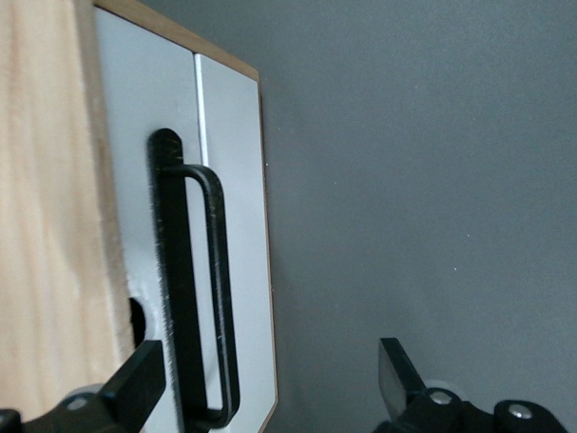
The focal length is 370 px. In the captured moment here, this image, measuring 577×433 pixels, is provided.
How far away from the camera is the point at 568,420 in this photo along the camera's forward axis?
0.313m

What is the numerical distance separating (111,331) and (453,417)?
153 millimetres

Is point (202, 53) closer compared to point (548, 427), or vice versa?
point (548, 427)

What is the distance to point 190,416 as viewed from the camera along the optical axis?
231 millimetres

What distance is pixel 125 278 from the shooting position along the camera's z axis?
18.3cm

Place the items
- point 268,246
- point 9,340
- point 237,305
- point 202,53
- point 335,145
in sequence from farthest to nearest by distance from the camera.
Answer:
point 268,246 → point 335,145 → point 237,305 → point 202,53 → point 9,340

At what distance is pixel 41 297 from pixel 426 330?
1.001ft

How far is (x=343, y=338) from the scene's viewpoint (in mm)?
367

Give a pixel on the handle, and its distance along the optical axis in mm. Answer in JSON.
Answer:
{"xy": [220, 277], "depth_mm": 211}

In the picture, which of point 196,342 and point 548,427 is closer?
point 548,427

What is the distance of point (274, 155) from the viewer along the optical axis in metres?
0.363

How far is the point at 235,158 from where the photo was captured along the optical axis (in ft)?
0.981

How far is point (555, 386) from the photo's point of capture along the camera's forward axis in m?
0.312

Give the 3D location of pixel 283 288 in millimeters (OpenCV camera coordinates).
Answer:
(-5, 75, 380)

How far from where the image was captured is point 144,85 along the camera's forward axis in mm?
198

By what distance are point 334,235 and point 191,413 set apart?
0.638 ft

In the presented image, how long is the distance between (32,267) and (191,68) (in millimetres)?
149

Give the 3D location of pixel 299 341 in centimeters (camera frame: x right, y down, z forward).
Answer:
(1.2, 13.1, 38.3)
